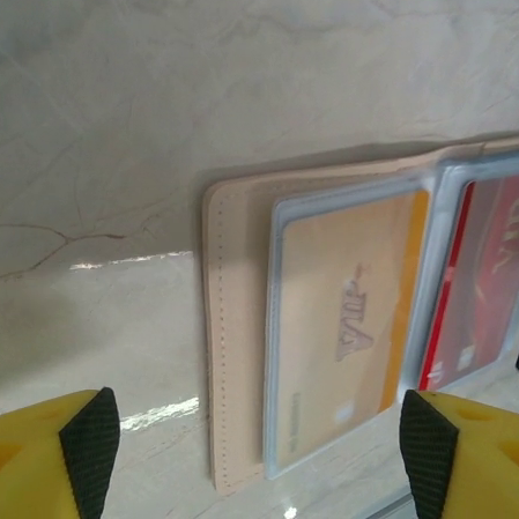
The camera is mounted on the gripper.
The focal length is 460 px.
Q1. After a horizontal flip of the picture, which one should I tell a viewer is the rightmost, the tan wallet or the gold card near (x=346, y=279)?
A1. the tan wallet

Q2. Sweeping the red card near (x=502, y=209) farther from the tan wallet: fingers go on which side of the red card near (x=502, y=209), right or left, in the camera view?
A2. left

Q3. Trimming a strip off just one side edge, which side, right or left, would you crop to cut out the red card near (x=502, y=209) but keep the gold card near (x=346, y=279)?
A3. right

